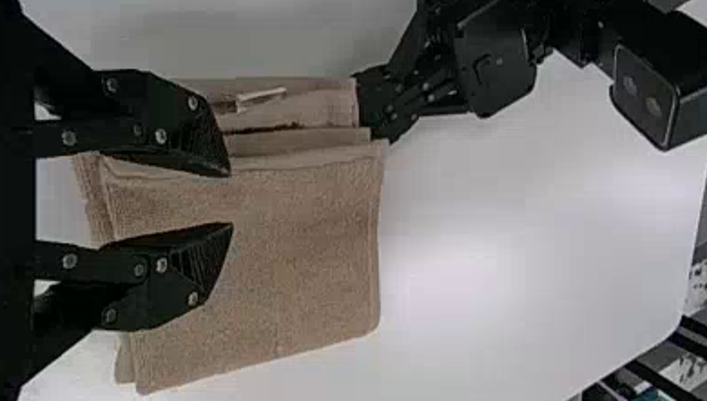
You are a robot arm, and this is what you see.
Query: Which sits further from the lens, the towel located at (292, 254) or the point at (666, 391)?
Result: the point at (666, 391)
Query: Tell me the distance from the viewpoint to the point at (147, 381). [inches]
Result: about 10.2 inches
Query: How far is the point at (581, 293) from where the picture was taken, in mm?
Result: about 500 millimetres
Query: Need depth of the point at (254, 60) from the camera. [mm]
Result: about 272 millimetres
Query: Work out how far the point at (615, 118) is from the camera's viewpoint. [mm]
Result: about 434 millimetres
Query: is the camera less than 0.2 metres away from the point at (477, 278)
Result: nope
